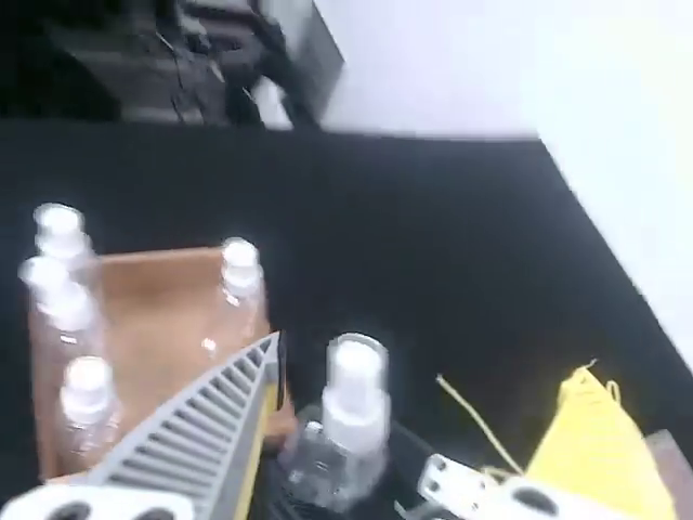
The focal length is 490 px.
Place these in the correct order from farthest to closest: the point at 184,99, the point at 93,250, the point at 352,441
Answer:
the point at 184,99 > the point at 93,250 > the point at 352,441

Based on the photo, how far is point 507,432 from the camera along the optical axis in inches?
18.98

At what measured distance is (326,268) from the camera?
51.5cm

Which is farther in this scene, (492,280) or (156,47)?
(156,47)

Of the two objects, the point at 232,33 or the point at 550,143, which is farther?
the point at 232,33

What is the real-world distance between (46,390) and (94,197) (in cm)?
19.2

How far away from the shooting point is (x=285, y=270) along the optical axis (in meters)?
0.496

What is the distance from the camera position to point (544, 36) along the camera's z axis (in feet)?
2.526

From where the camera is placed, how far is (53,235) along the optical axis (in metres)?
0.312

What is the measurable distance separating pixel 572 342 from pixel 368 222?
278mm

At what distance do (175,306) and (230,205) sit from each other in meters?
0.133

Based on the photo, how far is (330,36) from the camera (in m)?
1.355

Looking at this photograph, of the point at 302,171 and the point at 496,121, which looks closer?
the point at 302,171

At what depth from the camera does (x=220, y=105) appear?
166.4 cm

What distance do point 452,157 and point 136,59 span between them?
1432 millimetres

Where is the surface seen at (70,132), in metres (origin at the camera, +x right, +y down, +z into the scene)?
(-0.267, -0.122, 0.501)

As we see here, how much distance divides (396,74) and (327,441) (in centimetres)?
102.9

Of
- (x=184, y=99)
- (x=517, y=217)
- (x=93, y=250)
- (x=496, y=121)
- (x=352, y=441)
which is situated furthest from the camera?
(x=184, y=99)

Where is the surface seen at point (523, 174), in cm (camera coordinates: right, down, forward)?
(28.4, -11.8, 73.8)

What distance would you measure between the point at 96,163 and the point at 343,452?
0.403 metres

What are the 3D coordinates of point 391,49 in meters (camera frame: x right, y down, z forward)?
(0.131, -0.464, 1.120)

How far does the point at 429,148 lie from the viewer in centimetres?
69.4

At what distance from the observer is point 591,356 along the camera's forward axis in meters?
0.578
